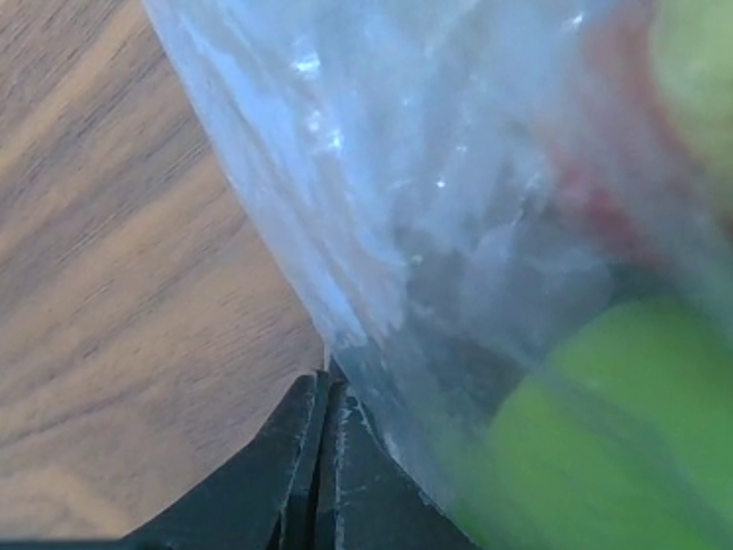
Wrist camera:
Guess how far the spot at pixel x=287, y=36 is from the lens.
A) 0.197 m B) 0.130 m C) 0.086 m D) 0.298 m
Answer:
B)
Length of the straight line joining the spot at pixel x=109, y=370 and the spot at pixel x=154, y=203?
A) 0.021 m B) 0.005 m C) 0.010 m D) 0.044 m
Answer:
D)
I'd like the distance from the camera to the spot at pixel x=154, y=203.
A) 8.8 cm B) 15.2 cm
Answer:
B)
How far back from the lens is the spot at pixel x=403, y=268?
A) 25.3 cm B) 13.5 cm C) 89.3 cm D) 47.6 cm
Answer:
B)
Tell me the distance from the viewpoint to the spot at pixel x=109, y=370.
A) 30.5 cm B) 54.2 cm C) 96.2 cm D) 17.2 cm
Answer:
D)
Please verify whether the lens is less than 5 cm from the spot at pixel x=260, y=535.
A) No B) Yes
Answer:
A)
